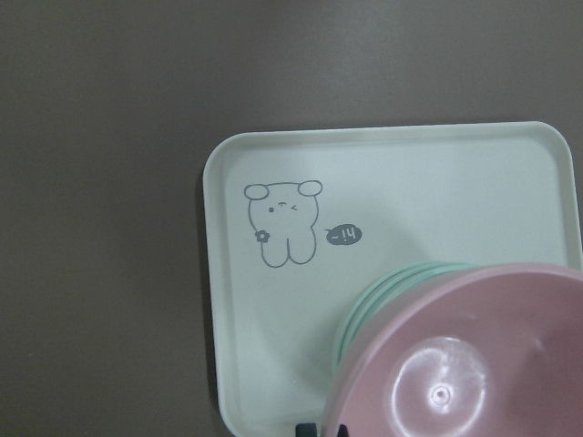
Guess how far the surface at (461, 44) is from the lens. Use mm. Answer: 358 mm.
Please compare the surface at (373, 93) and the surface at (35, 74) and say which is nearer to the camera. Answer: The surface at (35, 74).
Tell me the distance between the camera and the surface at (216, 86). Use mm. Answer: 316 mm.
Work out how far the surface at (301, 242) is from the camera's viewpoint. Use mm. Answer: 321 mm.
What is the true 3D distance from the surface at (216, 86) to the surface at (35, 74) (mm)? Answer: 124 mm.
